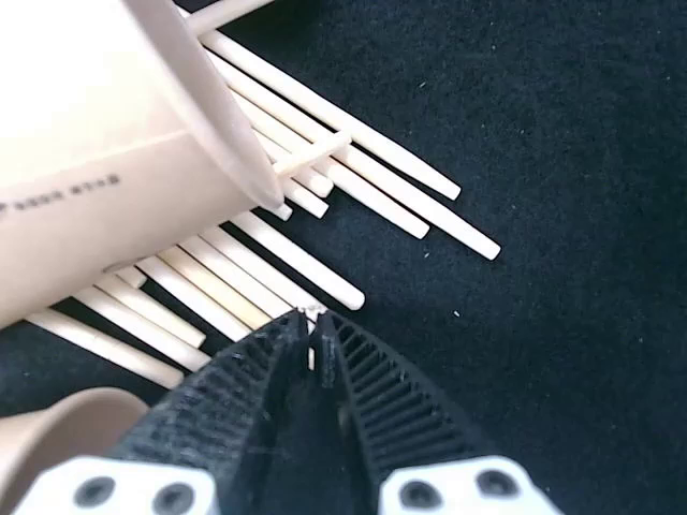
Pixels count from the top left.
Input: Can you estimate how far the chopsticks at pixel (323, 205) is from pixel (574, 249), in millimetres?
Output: 78 mm
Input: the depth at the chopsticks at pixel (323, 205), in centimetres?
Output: 14.9 cm
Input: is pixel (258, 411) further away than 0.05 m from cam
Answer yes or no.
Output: Yes
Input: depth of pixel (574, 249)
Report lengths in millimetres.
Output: 149 mm
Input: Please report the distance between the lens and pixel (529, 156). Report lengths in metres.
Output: 0.151 m
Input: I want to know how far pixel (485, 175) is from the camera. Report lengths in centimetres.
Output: 15.1 cm
